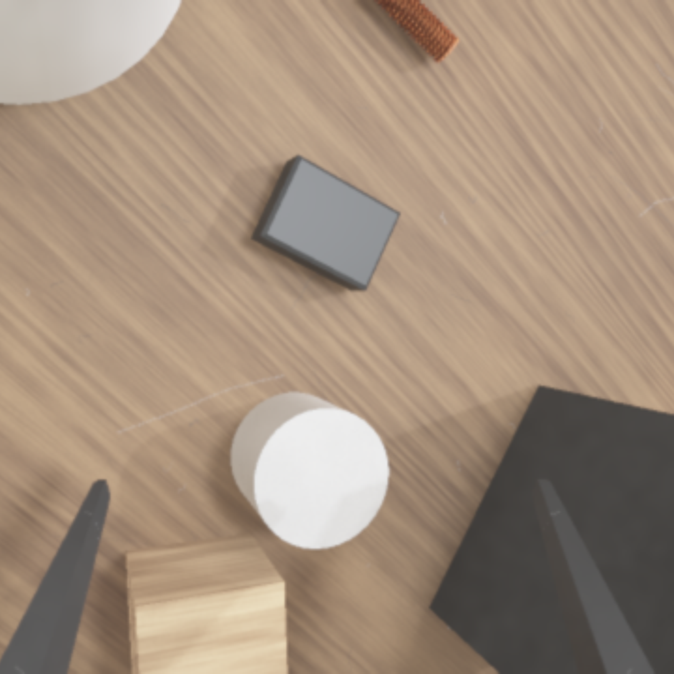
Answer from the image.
| approach-axis distance from the jaw tips to the cap @ <309, 468> | 2 centimetres |
| L/R offset from the gripper to the block @ <206, 609> | left by 2 centimetres |
| gap fingertips the surface at <161, 36> | 11 centimetres |
